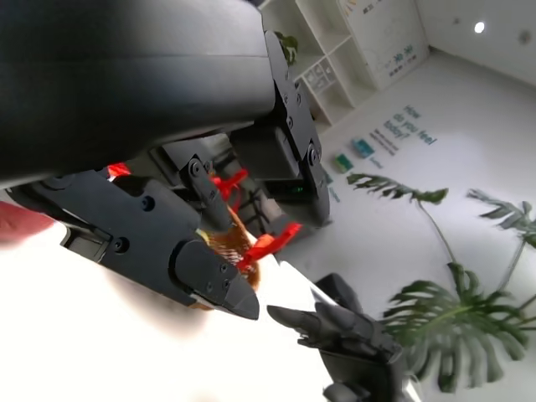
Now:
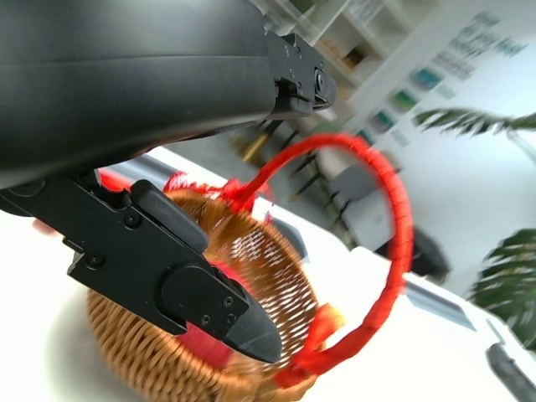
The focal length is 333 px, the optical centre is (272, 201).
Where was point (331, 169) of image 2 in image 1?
[270, 212]
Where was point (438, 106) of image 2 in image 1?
[369, 173]
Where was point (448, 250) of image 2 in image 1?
[362, 300]
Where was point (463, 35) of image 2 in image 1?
[395, 120]
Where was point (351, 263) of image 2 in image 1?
[279, 270]
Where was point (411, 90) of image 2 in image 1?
[349, 156]
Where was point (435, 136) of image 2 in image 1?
[363, 194]
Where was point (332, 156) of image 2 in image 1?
[273, 201]
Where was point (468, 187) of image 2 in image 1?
[385, 245]
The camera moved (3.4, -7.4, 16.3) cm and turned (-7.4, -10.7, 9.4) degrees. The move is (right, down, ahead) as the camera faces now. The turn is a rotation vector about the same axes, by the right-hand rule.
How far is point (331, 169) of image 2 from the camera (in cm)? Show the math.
Same point in image 1: (270, 212)
Lens distortion: small
Without the rotation = (270, 212) rotated by (7.4, 10.7, -9.4) degrees = (331, 164)
Disparity in y = 164 − 169 = -5 px, too small to triangulate
Estimated depth ≈ 285.6 cm
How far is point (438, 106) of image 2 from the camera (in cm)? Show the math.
Same point in image 1: (369, 173)
Lens distortion: small
Without the rotation = (369, 173) rotated by (7.4, 10.7, -9.4) degrees = (434, 103)
Disparity in x = 434 − 438 = -4 px, too small to triangulate
Estimated depth ≈ 292.1 cm
